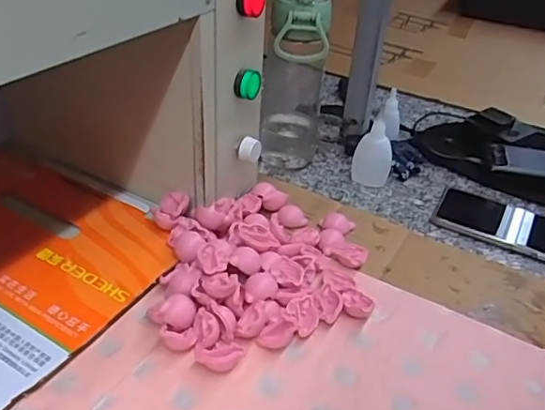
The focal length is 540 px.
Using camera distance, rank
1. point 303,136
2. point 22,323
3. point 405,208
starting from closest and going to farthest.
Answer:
1. point 22,323
2. point 405,208
3. point 303,136

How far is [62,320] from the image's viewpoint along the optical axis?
42.4cm

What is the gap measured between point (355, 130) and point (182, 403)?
17.14 inches

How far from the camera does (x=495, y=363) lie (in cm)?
44.0

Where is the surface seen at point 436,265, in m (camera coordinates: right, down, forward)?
(0.160, 0.059, 0.532)

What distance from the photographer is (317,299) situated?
0.469 meters

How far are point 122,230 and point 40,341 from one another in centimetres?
14.1

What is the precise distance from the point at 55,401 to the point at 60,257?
0.142 meters

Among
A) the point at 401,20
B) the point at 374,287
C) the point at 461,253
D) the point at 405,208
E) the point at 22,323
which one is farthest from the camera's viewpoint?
the point at 401,20

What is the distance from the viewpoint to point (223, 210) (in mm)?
510

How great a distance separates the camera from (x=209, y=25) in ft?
1.431

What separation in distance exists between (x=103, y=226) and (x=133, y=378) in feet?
0.567

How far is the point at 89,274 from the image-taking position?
466 mm

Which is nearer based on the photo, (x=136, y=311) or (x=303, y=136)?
(x=136, y=311)

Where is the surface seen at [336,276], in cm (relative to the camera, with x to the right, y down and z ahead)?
(5.8, 6.5, 49.7)

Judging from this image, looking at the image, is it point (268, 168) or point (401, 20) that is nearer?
point (268, 168)

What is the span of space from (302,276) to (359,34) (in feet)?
0.997

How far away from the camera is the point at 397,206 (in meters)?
0.622

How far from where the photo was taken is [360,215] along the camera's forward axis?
59.5cm

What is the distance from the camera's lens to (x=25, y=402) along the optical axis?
1.229ft

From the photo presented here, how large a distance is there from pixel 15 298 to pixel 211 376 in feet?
0.575

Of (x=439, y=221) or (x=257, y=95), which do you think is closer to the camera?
(x=257, y=95)

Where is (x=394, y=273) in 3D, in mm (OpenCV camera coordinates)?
(117, 66, 522)
